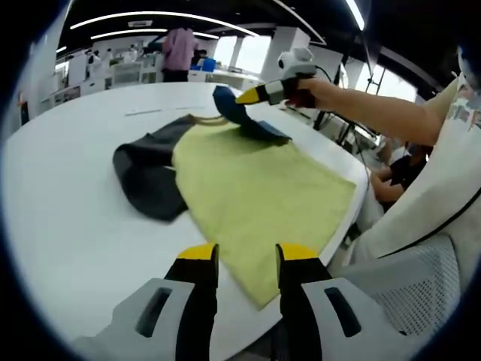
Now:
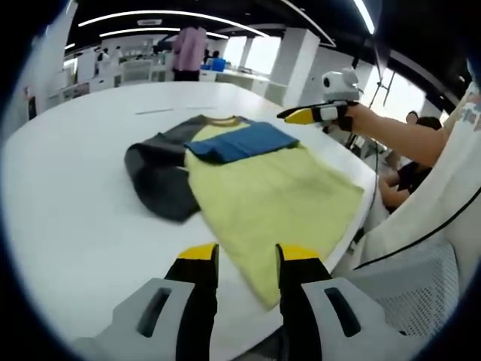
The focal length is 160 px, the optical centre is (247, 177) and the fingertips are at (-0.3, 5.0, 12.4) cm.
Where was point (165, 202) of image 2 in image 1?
[153, 202]
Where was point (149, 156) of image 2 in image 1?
[137, 156]
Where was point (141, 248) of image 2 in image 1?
[131, 248]
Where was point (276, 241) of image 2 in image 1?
[268, 239]
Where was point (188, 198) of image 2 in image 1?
[175, 198]
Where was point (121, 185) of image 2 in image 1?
[110, 186]
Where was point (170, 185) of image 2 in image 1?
[158, 185]
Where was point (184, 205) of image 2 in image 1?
[172, 205]
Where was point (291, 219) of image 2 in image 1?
[281, 217]
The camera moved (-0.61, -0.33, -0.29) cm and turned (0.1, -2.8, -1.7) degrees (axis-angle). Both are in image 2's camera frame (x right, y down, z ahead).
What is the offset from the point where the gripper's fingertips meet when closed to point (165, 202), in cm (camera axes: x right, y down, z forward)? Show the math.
In image 1: (153, 202)
Lens distortion: too large to triangulate
Depth: about 18.3 cm
Right of the camera: about -10.4 cm
Down from the camera: about 3.2 cm
Offset = (right, down, depth) - fingertips = (-10.4, 3.2, 18.3) - (-0.3, 5.0, 12.4) = (-10.1, -1.8, 5.9) cm
Would the fingertips close on that exact spot? no
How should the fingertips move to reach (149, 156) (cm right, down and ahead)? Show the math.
In image 1: (137, 156)
Lens distortion: too large to triangulate
Depth: about 21.6 cm
Right of the camera: about -15.2 cm
Down from the camera: about -3.4 cm
Offset = (right, down, depth) - fingertips = (-15.2, -3.4, 21.6) - (-0.3, 5.0, 12.4) = (-14.9, -8.4, 9.2) cm
Would the fingertips close on that exact spot? no
